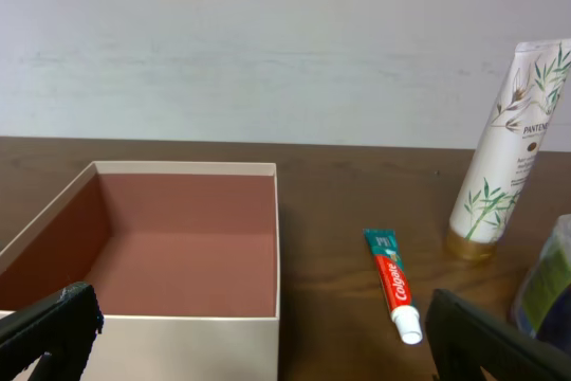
From the wrist camera view, how far is the toothpaste tube at (381, 238) from the fingertips? Report lengths in cm.
31
From the wrist camera view, how far is the box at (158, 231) from the fingertips? Report lengths in cm.
32
From the wrist camera view, how far is the white leaf-printed tube at (527, 101) from the fingertips? Report lengths in cm.
30
